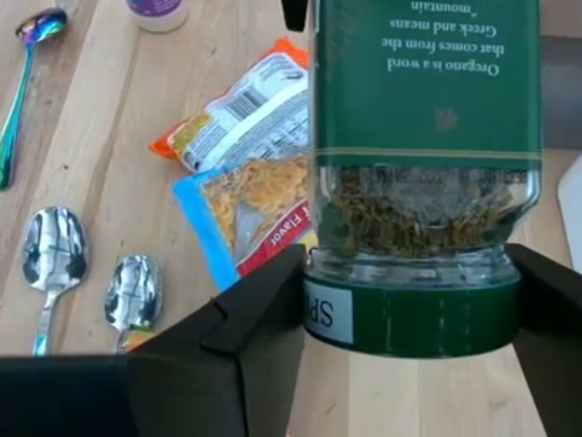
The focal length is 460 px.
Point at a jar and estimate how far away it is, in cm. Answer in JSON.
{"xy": [427, 128], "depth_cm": 7.8}
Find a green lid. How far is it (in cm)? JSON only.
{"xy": [420, 322], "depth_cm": 7.6}
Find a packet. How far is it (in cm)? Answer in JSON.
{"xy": [244, 202], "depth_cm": 28.9}
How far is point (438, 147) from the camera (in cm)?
7.8
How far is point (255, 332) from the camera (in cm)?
6.6
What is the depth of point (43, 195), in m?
0.334
